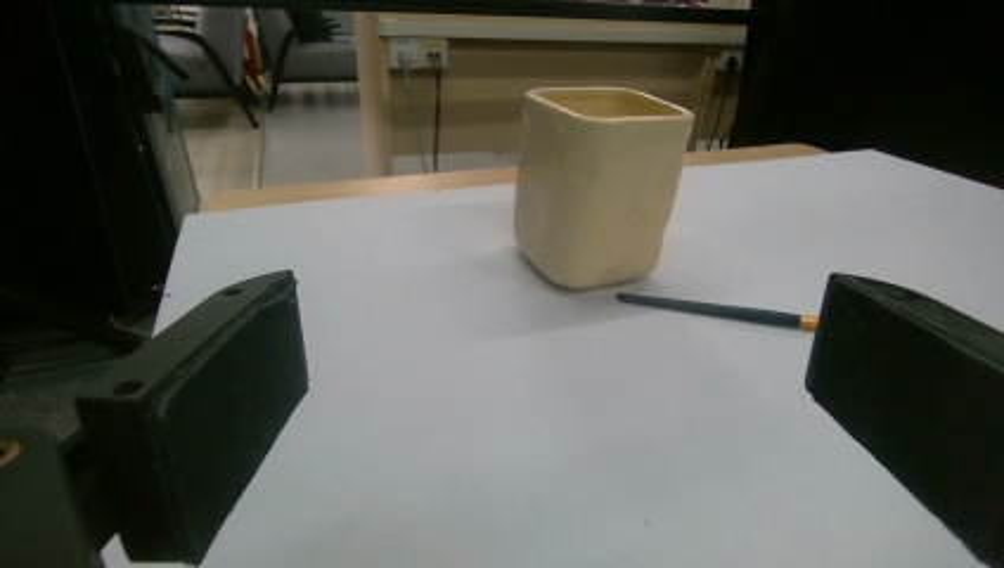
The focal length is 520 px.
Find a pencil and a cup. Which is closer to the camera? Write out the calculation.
Pencil: at (732, 313), depth ≈ 31.8 cm
Cup: at (605, 136), depth ≈ 27.4 cm
Compare the depths: 27.4 < 31.8
Closer to the camera: cup
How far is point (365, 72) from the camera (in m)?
1.847
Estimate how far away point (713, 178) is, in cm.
54.4
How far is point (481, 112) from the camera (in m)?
1.728
